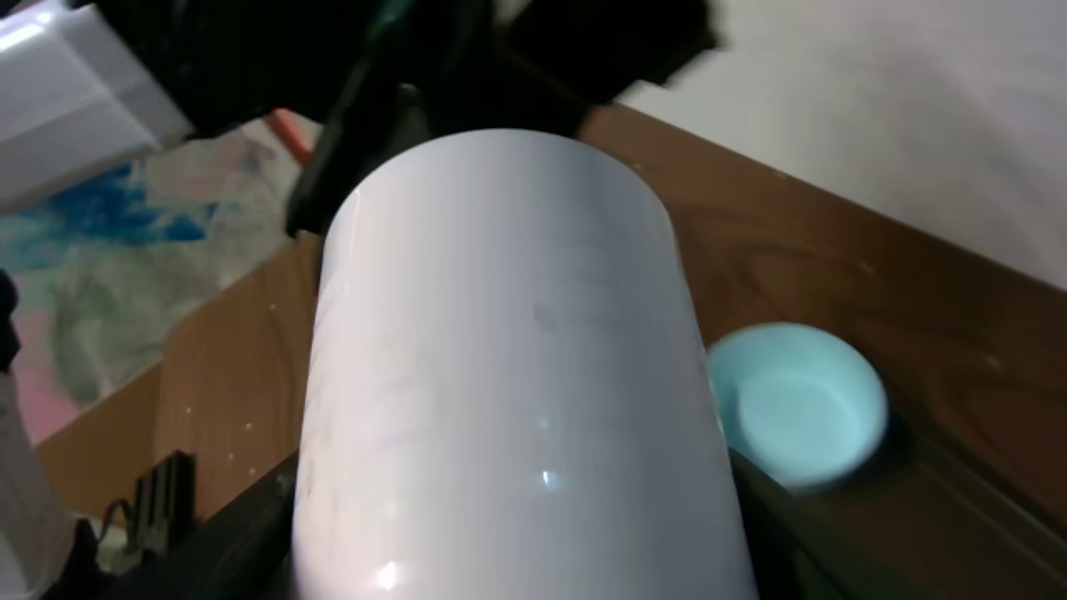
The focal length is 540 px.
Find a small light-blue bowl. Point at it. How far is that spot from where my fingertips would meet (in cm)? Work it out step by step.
Where the fingertips would meet: at (527, 495), depth ~ 9.5 cm
Small light-blue bowl: at (797, 390), depth ~ 40.3 cm
Forward = object depth - fingertip depth = 40.3 - 9.5 = 30.8 cm
Right of the fingertips ~ 20.2 cm
Down from the fingertips ~ 3.5 cm
Total distance = sqrt(forward**2 + right**2 + down**2) = sqrt(30.8**2 + 20.2**2 + 3.5**2) = 37.0 cm
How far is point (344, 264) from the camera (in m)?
0.09
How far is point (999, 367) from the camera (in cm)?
36.3
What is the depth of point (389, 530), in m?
0.07
